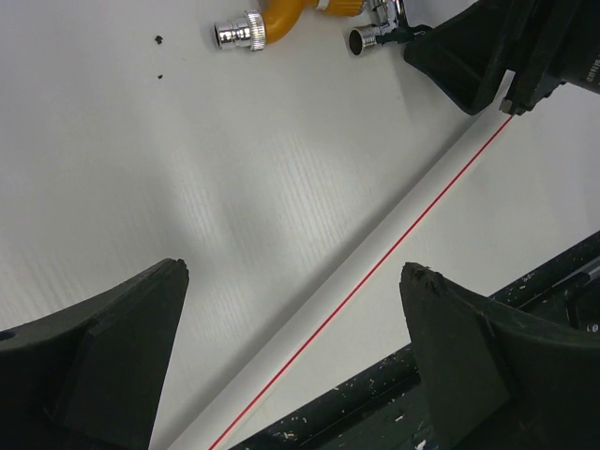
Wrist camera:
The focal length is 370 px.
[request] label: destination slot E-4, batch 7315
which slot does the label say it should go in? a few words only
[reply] slot E-4
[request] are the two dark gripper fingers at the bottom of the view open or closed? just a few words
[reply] open, with a wide gap
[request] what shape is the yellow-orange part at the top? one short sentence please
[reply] it's bent in a curve, like an elbow.
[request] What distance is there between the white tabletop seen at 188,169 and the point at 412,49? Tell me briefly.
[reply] Best guess: 17.8cm.
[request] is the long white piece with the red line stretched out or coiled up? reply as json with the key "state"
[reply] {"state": "stretched out"}
